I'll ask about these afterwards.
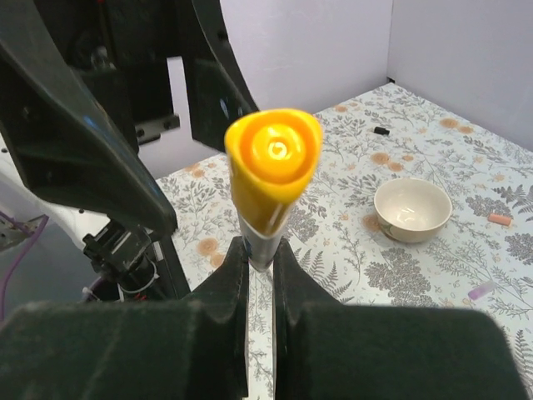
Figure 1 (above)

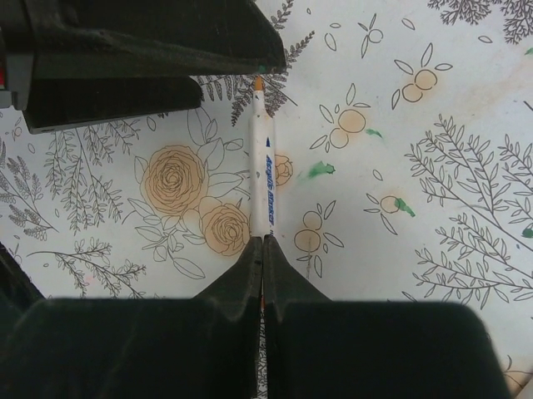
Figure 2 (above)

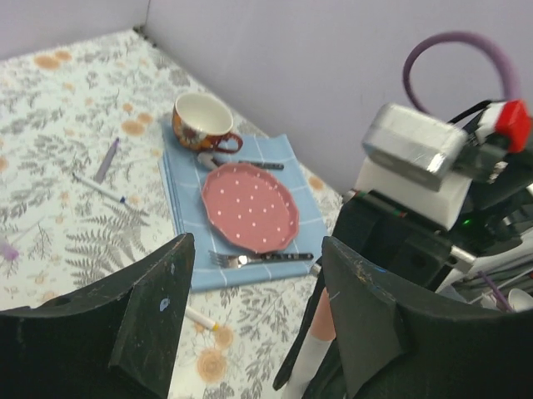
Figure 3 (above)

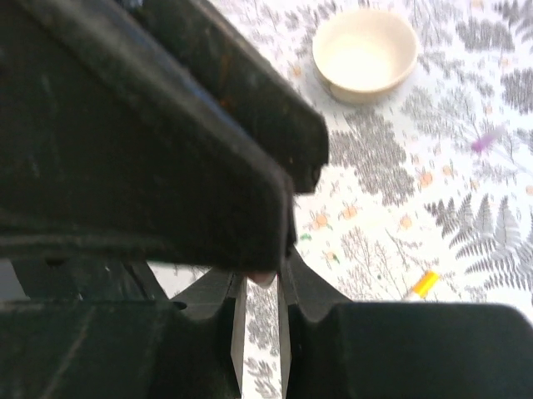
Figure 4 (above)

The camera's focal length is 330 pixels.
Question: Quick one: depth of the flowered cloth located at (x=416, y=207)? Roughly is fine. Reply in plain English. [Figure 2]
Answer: In camera coordinates, the flowered cloth located at (x=416, y=207) has a depth of 147 mm.

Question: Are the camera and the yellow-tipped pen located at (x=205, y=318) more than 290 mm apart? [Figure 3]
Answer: yep

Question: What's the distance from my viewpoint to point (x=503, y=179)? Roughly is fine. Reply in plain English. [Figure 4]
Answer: Measured from the camera, point (x=503, y=179) is 365 mm away.

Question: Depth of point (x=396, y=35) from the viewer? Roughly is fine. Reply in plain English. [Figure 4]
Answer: From where the picture was taken, point (x=396, y=35) is about 380 mm away.

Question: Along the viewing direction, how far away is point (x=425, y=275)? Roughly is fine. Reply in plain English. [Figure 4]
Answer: The z-distance from the camera to point (x=425, y=275) is 346 mm.

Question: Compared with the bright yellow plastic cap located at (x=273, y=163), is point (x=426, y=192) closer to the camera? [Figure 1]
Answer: nope

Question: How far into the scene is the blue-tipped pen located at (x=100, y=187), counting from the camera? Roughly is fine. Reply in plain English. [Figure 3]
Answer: The distance between the camera and the blue-tipped pen located at (x=100, y=187) comes out to 502 mm.

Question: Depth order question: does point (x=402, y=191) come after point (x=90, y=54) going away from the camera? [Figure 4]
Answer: yep

